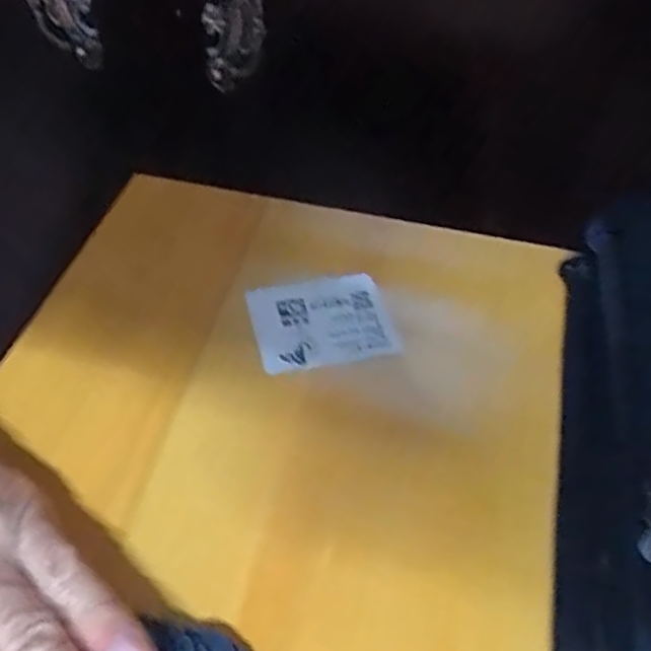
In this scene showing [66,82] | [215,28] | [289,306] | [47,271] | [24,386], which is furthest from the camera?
[47,271]

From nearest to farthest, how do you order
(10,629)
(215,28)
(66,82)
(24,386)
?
(10,629), (24,386), (215,28), (66,82)

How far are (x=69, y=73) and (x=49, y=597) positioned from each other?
0.39 m

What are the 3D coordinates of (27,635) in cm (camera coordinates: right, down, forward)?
(-7.8, 8.2, 18.1)

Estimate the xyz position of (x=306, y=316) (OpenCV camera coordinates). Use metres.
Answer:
(-0.008, -0.004, 0.308)

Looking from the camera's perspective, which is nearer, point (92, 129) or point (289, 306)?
point (289, 306)

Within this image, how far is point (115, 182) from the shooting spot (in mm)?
513

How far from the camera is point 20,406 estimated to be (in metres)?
0.26

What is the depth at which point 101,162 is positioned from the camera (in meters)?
0.51

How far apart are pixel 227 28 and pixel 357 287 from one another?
0.21 metres

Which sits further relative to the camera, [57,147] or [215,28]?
[57,147]

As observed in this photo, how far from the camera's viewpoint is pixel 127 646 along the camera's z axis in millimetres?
183

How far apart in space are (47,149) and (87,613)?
0.41 m

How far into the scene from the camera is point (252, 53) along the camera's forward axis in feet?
1.44

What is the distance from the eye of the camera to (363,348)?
0.30m

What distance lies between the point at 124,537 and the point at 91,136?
0.35 meters

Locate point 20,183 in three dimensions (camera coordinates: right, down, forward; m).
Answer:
(-0.238, -0.111, 0.536)

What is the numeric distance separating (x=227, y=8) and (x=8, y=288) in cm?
32.3

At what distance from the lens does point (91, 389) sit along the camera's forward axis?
0.27 m

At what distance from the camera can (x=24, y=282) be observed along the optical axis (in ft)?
1.93

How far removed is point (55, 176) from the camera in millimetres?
525

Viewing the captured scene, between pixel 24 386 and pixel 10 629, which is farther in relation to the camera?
pixel 24 386

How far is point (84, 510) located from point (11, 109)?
1.226ft
